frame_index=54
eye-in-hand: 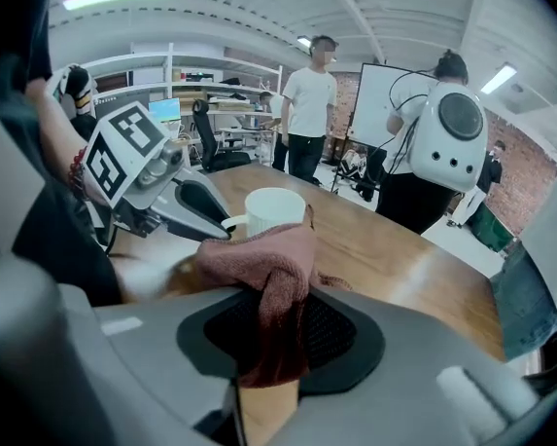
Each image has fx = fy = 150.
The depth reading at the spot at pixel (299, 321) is 10 centimeters.
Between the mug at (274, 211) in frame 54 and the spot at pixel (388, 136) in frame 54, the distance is 163 centimeters.
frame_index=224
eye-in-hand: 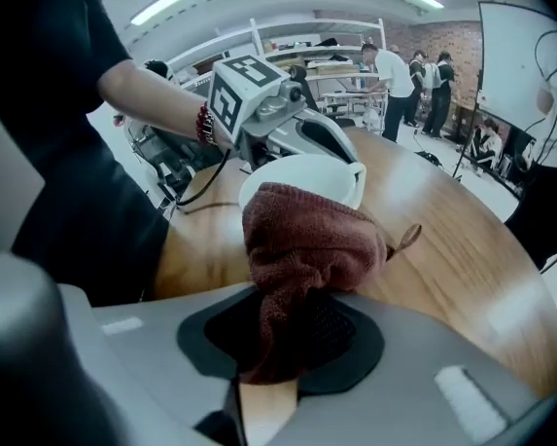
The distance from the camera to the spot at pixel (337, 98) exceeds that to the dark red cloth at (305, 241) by 136 centimeters.
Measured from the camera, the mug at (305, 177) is 13 centimeters away.
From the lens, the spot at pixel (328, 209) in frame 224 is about 10 centimeters away.
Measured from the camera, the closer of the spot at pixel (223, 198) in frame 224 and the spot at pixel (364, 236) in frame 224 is the spot at pixel (364, 236) in frame 224.
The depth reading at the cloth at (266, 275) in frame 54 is 10 centimeters.
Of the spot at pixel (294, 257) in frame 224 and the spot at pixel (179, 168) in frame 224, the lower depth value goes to the spot at pixel (294, 257) in frame 224.
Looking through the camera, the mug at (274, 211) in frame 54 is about 22 centimeters away.
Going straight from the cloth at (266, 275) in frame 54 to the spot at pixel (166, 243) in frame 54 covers 26 centimeters.
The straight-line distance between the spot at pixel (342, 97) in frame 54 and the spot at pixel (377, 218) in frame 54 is 408 centimeters.
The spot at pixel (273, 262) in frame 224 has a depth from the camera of 10 centimeters.
